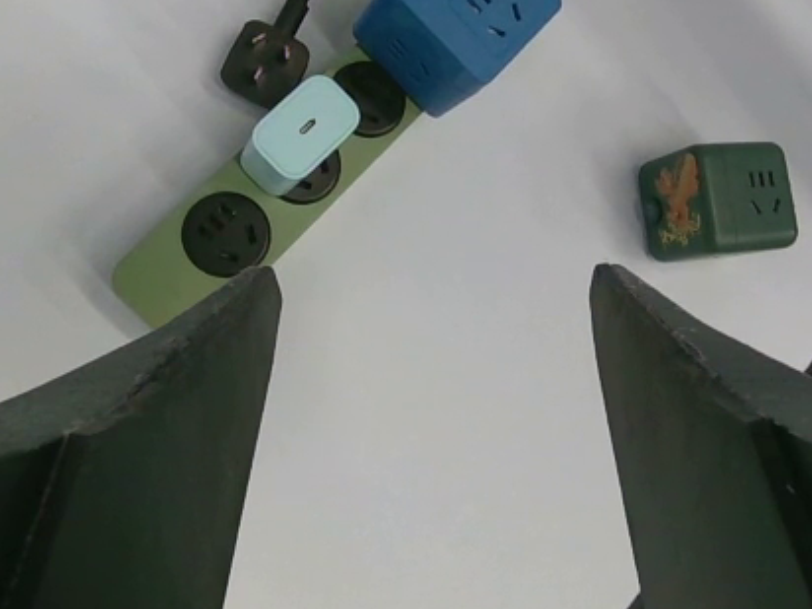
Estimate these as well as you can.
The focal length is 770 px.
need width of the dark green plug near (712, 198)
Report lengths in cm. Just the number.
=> 7
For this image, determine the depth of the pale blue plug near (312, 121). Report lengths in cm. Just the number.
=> 31
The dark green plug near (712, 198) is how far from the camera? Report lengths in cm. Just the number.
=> 38
